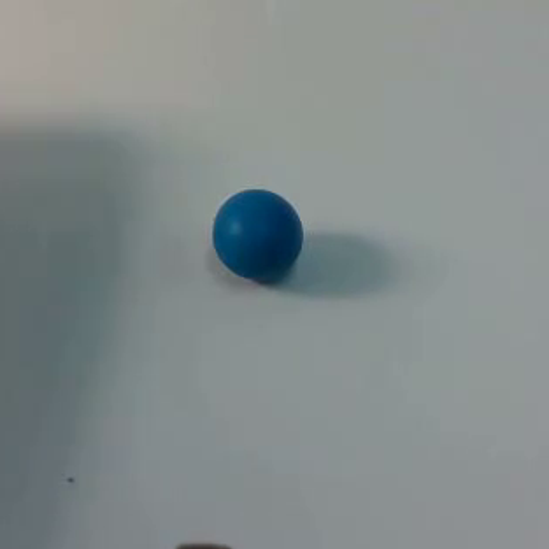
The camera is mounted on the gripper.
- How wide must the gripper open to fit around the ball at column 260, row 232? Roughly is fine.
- roughly 4 centimetres
